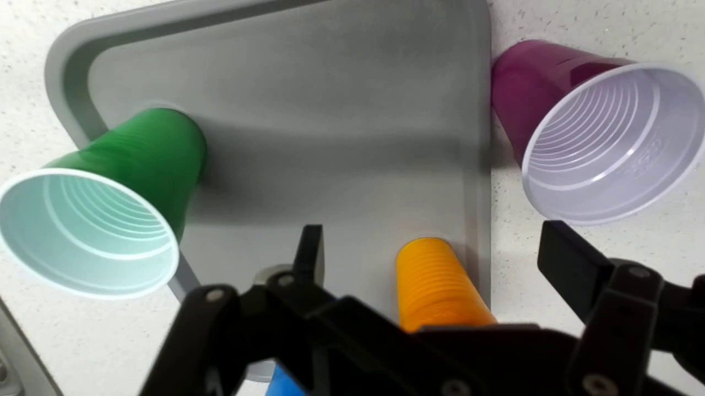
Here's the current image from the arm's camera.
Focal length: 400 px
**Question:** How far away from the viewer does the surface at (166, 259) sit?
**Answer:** ~24.6 centimetres

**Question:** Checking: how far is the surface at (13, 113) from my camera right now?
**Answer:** ~29.9 centimetres

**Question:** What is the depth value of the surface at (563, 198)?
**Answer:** ~24.5 centimetres

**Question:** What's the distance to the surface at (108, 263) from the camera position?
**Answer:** ~25.5 centimetres

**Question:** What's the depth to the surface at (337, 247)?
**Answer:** ~38.4 centimetres

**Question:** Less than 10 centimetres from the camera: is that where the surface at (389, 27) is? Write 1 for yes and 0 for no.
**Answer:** 0

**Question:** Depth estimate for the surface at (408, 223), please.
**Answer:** ~37.1 centimetres

